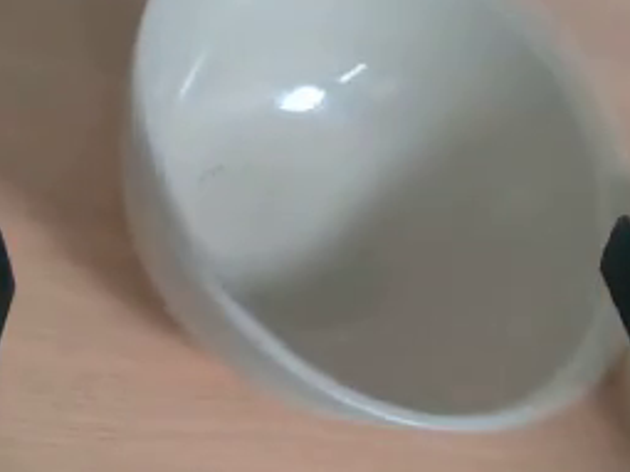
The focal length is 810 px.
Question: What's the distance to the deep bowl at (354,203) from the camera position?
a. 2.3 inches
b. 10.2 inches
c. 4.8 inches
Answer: b

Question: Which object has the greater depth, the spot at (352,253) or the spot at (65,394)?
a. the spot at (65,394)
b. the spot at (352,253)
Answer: b

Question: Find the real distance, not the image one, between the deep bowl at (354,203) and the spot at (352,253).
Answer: 0.6 inches.

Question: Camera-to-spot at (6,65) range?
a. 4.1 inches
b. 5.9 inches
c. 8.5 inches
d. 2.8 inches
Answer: c

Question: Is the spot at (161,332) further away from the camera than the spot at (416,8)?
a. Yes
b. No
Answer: b

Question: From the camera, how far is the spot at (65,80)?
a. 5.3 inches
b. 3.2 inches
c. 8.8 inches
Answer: c

